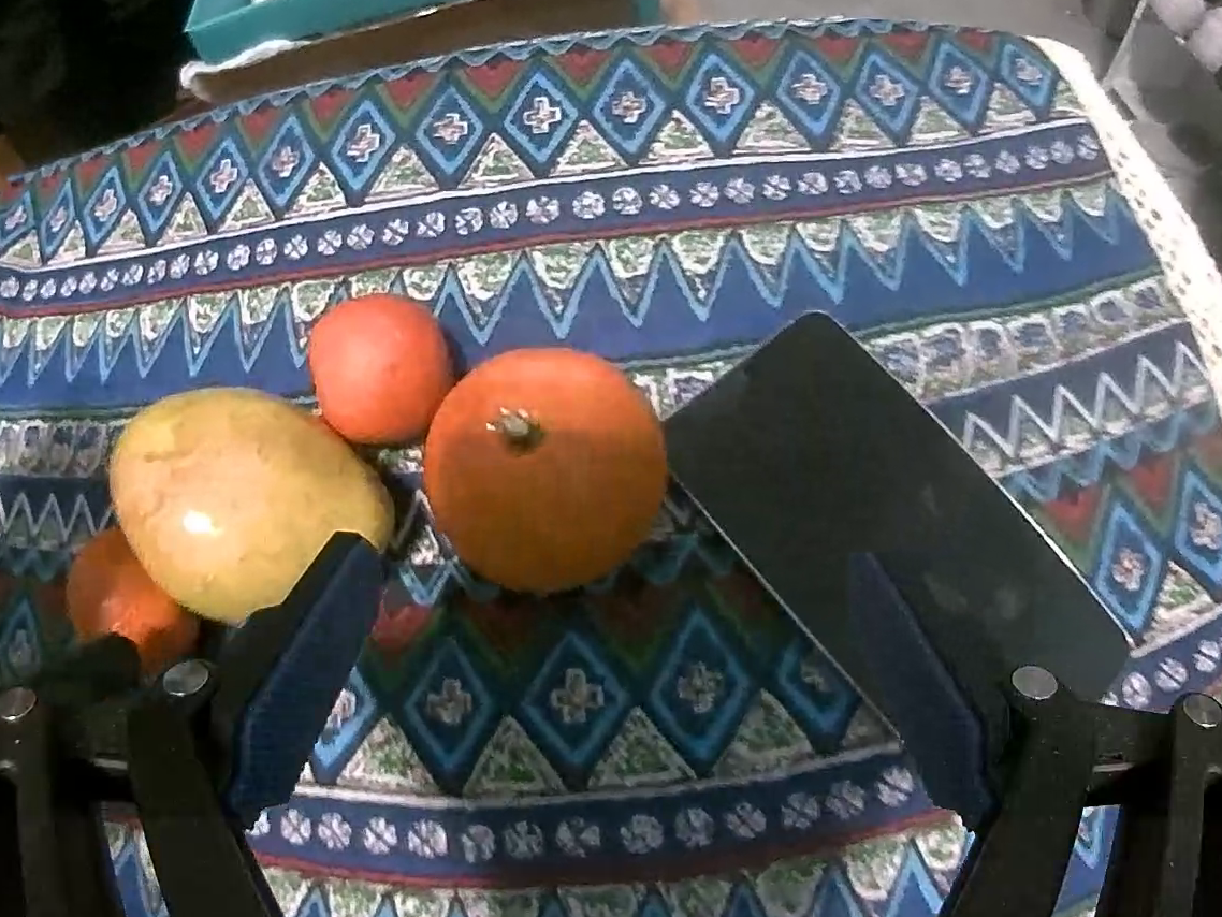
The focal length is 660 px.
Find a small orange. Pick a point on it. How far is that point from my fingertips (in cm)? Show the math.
Where the fingertips would meet: at (618, 551), depth ≈ 12.9 cm
Small orange: at (375, 350), depth ≈ 17.6 cm
Forward = object depth − fingertip depth = 17.6 − 12.9 = 4.7 cm
Right of the fingertips ≈ -6.7 cm
Down from the fingertips ≈ -4.2 cm
Total distance = √(forward² + right² + down²) = √(4.7² + (-6.7)² + (-4.2)²) = 9.2 cm
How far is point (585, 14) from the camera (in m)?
0.44
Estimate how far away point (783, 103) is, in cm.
24.3
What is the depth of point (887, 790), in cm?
14.4
